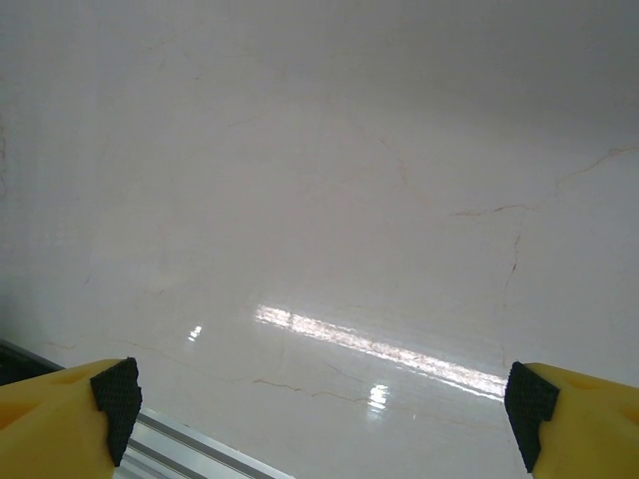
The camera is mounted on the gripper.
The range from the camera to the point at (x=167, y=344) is 32.8 cm.
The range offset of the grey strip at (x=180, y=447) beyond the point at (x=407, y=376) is 8.3 cm.
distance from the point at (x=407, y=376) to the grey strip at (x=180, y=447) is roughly 21.6 cm
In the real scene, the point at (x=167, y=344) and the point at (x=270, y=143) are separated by 19.0 cm, point to point.
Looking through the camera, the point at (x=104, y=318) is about 35.3 cm away.
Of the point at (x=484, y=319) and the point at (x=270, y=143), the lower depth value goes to the point at (x=484, y=319).
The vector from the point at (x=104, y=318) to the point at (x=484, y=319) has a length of 31.8 cm.
